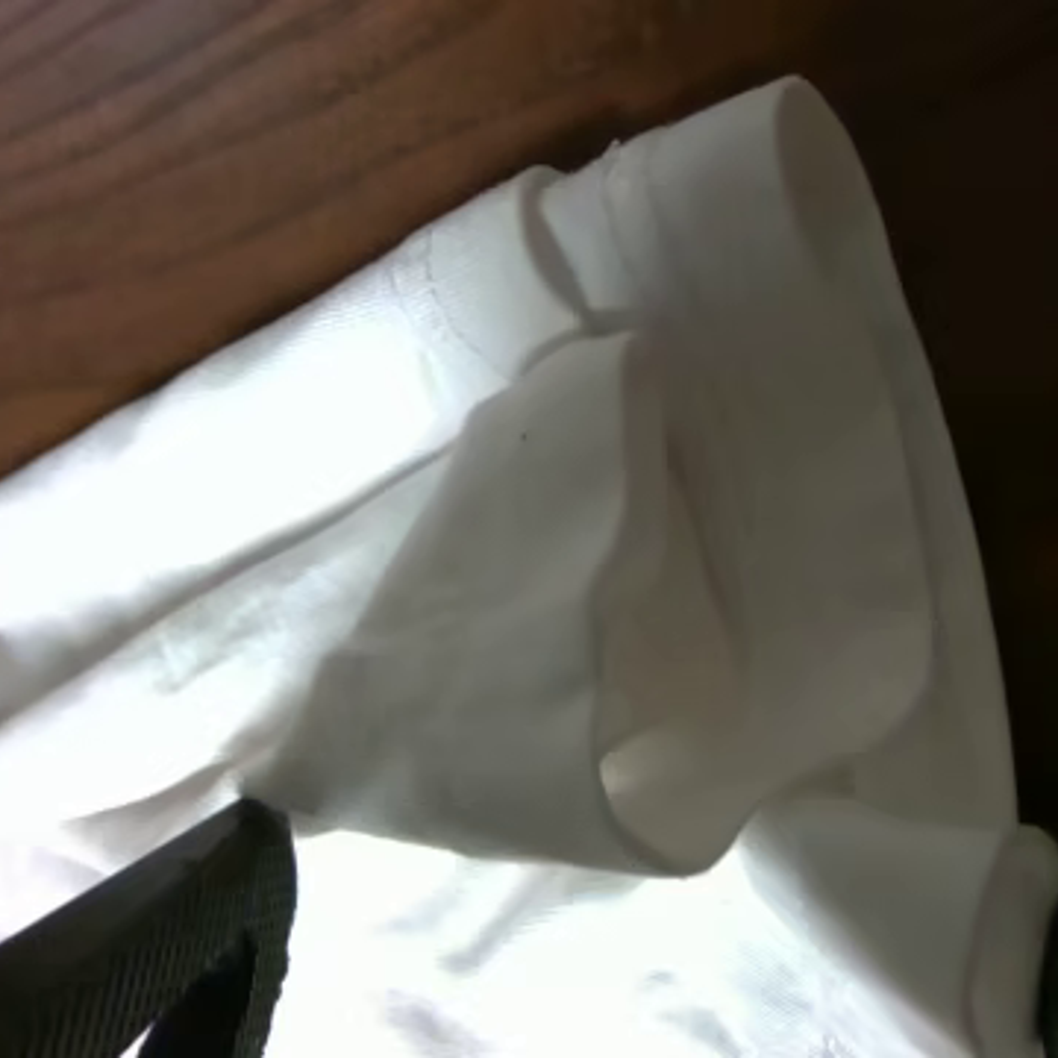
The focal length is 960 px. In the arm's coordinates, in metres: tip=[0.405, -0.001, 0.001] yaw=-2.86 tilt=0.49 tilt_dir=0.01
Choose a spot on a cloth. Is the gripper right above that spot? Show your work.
Cloth: pixel (495, 583)
Going straight down, the gripper lands at: (667, 860)
Offset right in the image ~ -0.022 m
Offset up in the image ~ 0.026 m
Image right, in the arm's axes = (cos(yaw), sin(yaw)) = (cos(-2.86), sin(-2.86)) = (-0.961, -0.278)
Image up, in the arm's axes = (-sin(yaw), cos(yaw)) = (0.278, -0.961)
Move = offset right * image right + offset up * image up = -0.022 * (-0.961, -0.278) + 0.026 * (0.278, -0.961) = (0.028, -0.019) m
Goal = tip + move = (0.405, -0.001) + (0.028, -0.019) = (0.433, -0.020) m
Length of the move = sqrt(0.028**2 + (-0.019)**2) = 0.034 m
Lined up (within 0.02 m)? 0.034 >= 0.02, so no
